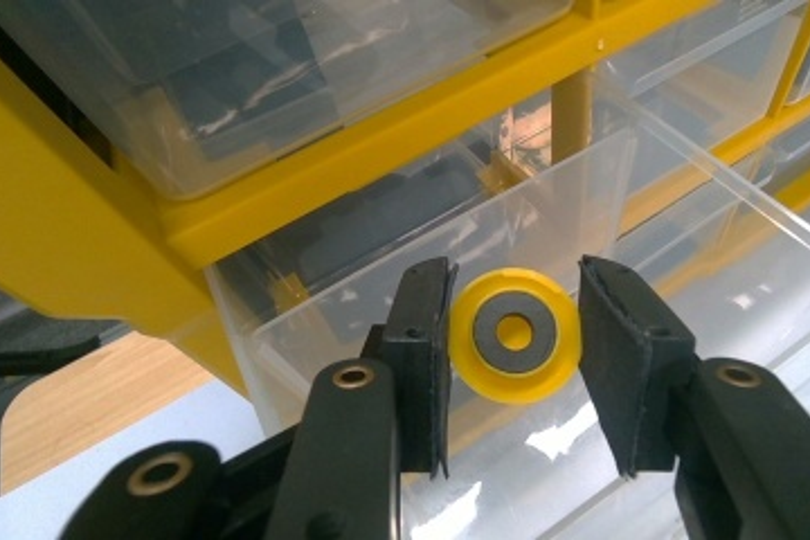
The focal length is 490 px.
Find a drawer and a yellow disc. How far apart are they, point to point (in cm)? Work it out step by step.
Drawer: pixel (210, 84), depth ≈ 9.8 cm
Yellow disc: pixel (505, 388), depth ≈ 10.0 cm
Offset across the image ≈ 8.6 cm
Depth offset = 10.0 − 9.8 = 0.2 cm
Distance = √(offset across the image² + depth offset²) = √(8.6² + 0.2²) = 8.6 cm
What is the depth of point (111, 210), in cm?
9.0
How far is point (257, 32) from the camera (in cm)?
9.7
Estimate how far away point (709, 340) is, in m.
0.293
